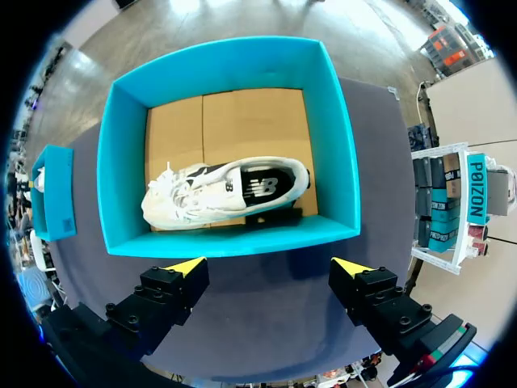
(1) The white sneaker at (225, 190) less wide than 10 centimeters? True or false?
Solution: true
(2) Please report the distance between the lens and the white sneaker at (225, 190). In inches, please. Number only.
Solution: 8.2
